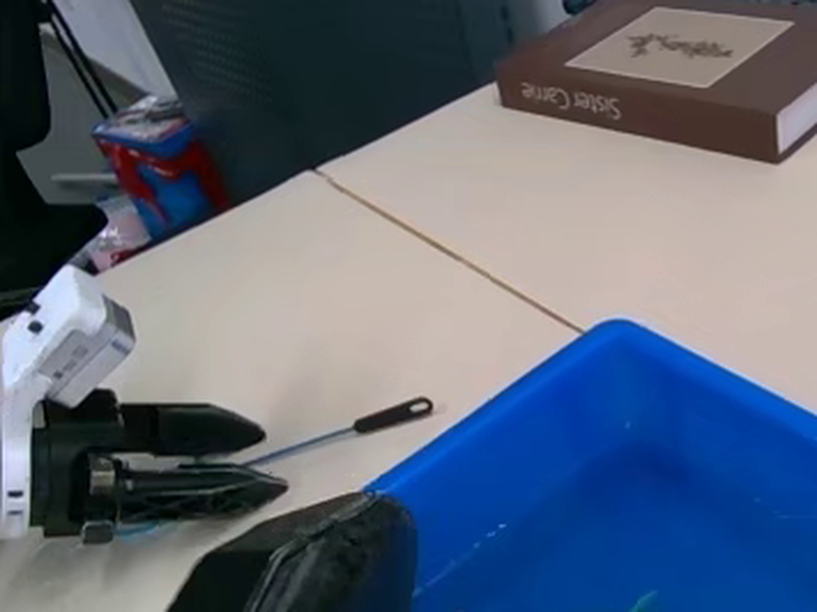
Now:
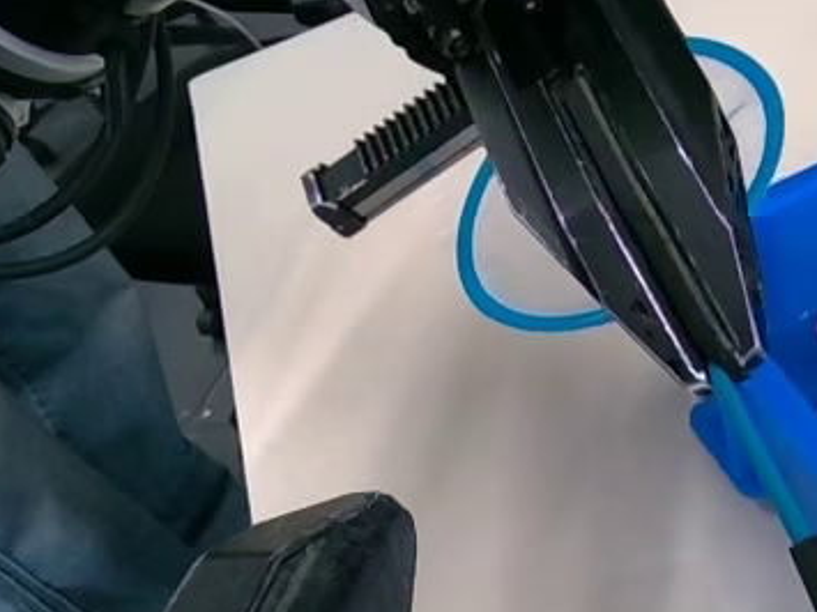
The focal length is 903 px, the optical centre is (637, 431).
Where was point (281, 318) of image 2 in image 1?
out of view
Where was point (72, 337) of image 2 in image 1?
out of view
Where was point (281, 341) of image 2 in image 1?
out of view
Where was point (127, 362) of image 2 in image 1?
out of view
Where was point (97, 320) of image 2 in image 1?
out of view
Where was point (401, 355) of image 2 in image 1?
out of view
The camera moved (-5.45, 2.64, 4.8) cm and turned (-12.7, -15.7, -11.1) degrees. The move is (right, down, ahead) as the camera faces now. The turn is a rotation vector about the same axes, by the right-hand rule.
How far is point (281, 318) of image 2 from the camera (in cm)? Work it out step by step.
In image 1: out of view, so can't triangulate
Depth by eye ~ 38.9 cm
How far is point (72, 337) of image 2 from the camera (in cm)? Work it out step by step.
In image 1: out of view, so can't triangulate
Depth by eye ~ 76.7 cm
